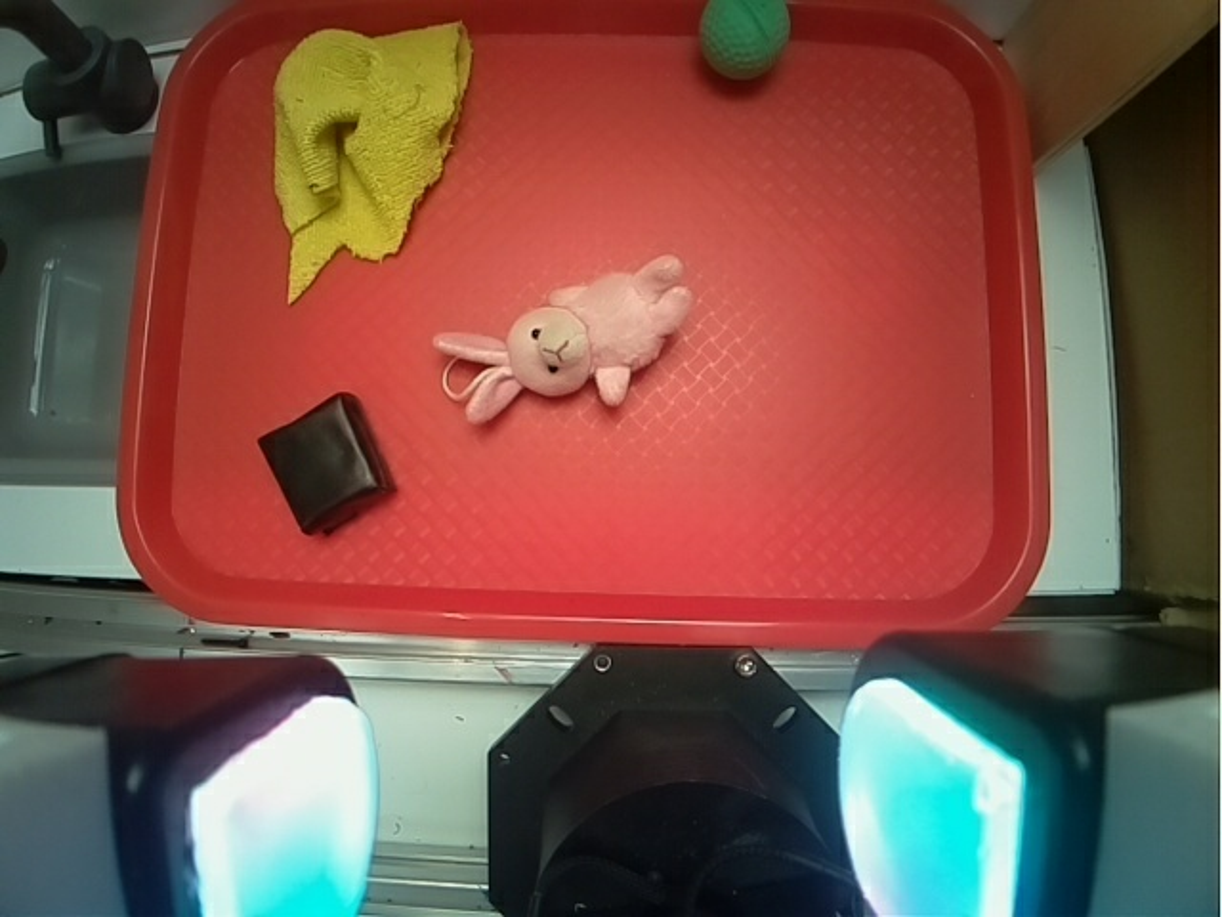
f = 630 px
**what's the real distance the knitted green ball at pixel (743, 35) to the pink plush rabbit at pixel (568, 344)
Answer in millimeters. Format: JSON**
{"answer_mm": 160}

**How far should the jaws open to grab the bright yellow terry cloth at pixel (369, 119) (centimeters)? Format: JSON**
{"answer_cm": 8.0}

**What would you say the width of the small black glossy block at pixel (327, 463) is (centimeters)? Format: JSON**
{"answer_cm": 4.2}

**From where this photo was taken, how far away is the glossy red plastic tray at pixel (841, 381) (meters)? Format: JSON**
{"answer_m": 0.284}

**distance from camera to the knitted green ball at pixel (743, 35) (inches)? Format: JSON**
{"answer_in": 10.3}

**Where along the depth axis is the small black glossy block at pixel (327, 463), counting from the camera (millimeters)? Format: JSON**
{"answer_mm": 260}

